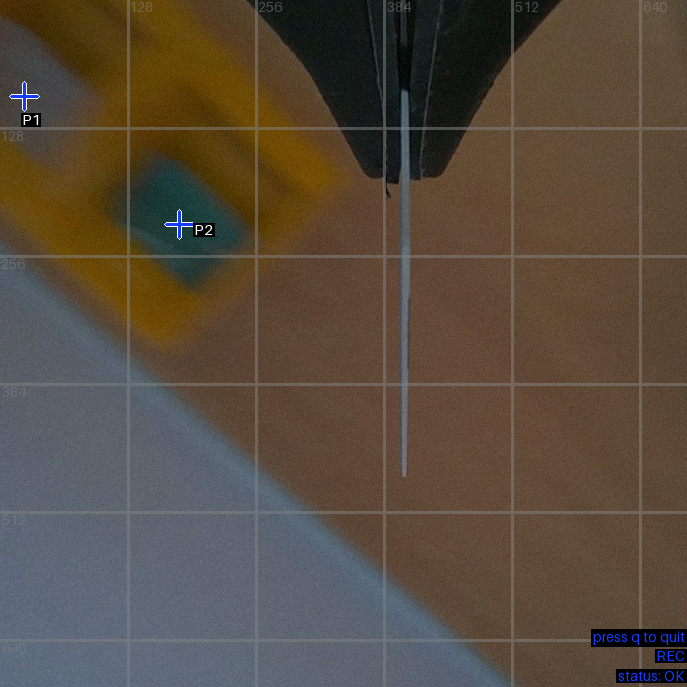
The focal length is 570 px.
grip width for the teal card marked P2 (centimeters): 8.6
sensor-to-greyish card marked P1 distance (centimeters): 38.2
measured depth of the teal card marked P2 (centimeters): 41.5
